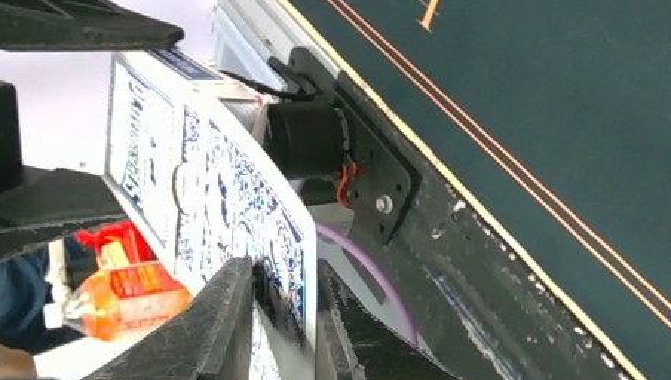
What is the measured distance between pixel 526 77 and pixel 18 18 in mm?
275

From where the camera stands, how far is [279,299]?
0.134m

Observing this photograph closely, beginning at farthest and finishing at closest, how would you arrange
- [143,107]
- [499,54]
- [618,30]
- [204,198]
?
[499,54] > [618,30] > [143,107] > [204,198]

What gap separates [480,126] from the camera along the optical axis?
0.413 meters

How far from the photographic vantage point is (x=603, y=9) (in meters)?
0.332

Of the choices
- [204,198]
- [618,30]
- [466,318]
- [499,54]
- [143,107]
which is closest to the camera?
[204,198]

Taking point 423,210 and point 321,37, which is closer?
point 423,210

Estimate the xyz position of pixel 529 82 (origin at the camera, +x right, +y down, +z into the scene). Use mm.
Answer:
(109, -61, 377)

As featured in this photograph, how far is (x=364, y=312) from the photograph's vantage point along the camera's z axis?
0.108 metres

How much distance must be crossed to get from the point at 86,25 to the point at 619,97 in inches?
9.96

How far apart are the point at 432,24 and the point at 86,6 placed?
25.9 centimetres

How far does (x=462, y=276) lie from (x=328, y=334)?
1.166 ft

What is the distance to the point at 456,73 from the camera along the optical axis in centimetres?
42.5

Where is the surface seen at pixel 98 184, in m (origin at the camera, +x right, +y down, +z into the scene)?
(-0.102, -0.002, 0.268)

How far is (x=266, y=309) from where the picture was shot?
14.0cm

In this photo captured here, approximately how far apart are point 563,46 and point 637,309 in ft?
0.463

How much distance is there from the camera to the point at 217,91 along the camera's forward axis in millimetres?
196

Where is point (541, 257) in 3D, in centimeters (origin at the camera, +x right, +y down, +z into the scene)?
(11.8, 3.9, 38.4)

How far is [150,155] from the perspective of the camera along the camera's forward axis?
8.51 inches

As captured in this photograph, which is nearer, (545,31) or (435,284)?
(545,31)

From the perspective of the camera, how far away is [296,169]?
499 millimetres

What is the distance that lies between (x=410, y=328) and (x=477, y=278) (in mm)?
82
